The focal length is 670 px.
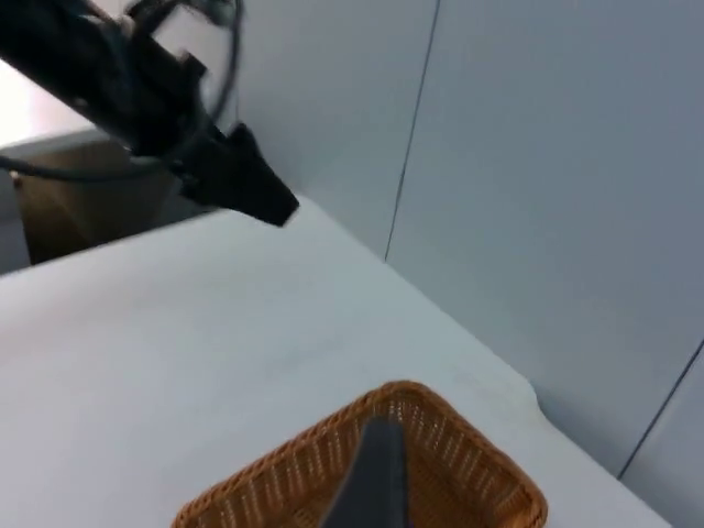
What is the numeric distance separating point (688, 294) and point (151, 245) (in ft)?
2.18

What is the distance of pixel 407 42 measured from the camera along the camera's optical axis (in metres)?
0.80

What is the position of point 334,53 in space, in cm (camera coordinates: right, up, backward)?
(-2.1, 31.2, -91.2)

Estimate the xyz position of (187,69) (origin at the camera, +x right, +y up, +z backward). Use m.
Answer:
(-0.102, 0.133, -0.421)

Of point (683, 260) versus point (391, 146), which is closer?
point (683, 260)

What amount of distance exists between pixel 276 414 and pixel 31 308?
0.33m

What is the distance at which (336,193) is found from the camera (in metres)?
1.02

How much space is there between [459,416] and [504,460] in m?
0.06

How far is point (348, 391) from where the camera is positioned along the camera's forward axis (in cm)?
77.4

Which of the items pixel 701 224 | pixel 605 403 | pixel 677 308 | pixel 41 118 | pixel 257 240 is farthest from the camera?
pixel 41 118

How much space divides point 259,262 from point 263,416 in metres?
0.28

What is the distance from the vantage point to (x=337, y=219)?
3.416ft

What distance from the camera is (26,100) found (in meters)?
1.18

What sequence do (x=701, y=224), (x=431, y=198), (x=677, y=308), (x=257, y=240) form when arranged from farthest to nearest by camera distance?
(x=257, y=240)
(x=431, y=198)
(x=677, y=308)
(x=701, y=224)

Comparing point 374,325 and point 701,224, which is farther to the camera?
point 374,325

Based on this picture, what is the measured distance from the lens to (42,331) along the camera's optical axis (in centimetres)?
77.5

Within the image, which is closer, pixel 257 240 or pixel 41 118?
pixel 257 240

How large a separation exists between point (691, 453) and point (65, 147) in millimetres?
1007

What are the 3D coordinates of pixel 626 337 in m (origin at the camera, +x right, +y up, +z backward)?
(0.285, -0.056, -0.698)

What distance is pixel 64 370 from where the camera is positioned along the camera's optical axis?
73.6 cm

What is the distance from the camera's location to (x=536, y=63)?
26.38 inches

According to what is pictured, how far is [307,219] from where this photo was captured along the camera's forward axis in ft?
3.43

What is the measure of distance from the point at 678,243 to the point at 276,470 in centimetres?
42.2
